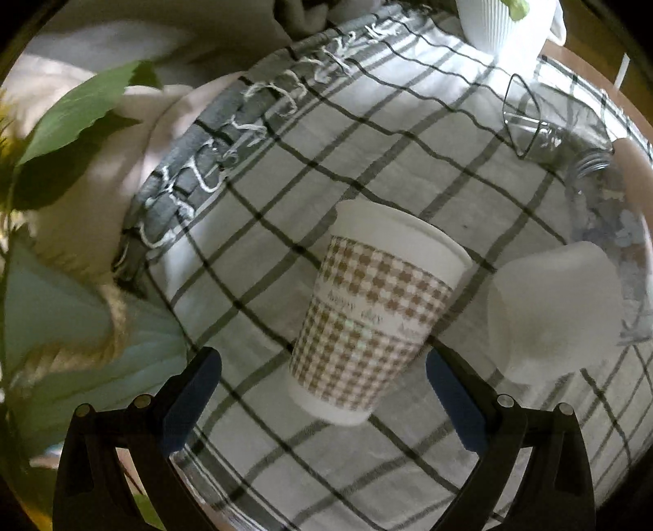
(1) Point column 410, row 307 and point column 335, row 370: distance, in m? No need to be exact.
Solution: Approximately 0.04 meters
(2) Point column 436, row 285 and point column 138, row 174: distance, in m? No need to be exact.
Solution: Approximately 0.26 meters
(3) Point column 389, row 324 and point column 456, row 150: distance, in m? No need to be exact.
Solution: Approximately 0.15 meters
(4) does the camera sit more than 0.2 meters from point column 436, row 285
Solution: No
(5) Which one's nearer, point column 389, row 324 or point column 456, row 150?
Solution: Point column 389, row 324
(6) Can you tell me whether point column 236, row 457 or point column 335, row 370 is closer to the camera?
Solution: Point column 335, row 370
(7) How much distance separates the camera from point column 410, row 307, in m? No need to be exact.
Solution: Approximately 0.09 meters
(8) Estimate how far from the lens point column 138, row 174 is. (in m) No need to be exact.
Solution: Approximately 0.18 meters
